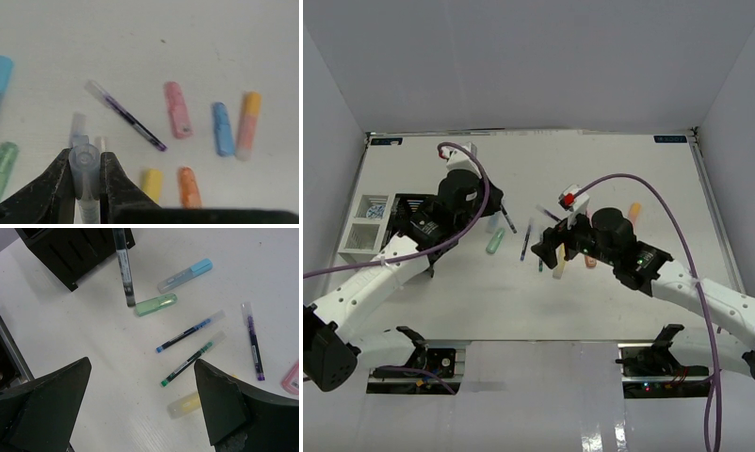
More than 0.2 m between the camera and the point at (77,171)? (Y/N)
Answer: N
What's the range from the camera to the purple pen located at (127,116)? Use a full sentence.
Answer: From the lens, the purple pen located at (127,116) is about 0.434 m away.
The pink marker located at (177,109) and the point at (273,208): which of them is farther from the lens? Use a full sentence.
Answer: In terms of distance to the camera, between the pink marker located at (177,109) and the point at (273,208) the larger belongs to the point at (273,208).
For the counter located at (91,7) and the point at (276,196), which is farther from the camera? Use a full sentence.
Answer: Looking at the counter located at (91,7) and the point at (276,196), the one further back is the point at (276,196).
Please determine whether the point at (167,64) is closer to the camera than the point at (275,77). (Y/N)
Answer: Y
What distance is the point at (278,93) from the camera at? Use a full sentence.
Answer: Relative to the camera, the point at (278,93) sits at a depth of 0.626 m.
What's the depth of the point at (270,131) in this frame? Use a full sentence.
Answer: From the lens, the point at (270,131) is about 0.589 m away.
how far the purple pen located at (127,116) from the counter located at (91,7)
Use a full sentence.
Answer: Taking depth into account, the purple pen located at (127,116) and the counter located at (91,7) are 0.165 m apart.
